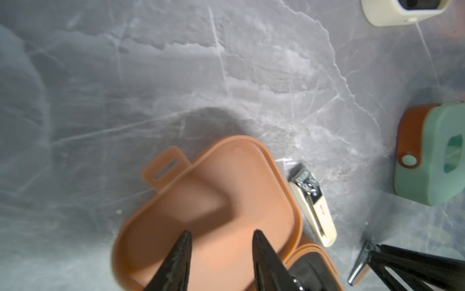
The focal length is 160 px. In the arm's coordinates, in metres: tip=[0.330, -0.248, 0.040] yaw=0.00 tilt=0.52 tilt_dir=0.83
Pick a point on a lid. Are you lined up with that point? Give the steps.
Lid: at (226, 191)
Spot straight below the gripper: (214, 220)
Offset right in the picture ~ 0.009 m
Offset up in the picture ~ 0.019 m
Picture right, in the arm's axes = (cos(yaw), sin(yaw)) = (cos(0.00), sin(0.00)) = (1.000, 0.000)
Picture up, in the arm's axes = (-sin(yaw), cos(yaw)) = (0.000, 1.000)
Move = offset right * picture right + offset up * picture up = 0.009 * (1.000, 0.000) + 0.019 * (0.000, 1.000) = (0.009, 0.019) m
New position = tip + move = (0.330, -0.248) + (0.009, 0.019) = (0.339, -0.229) m
Length of the move = sqrt(0.009**2 + 0.019**2) = 0.021 m
Lined up (within 0.02 m)? 0.021 >= 0.02, so no
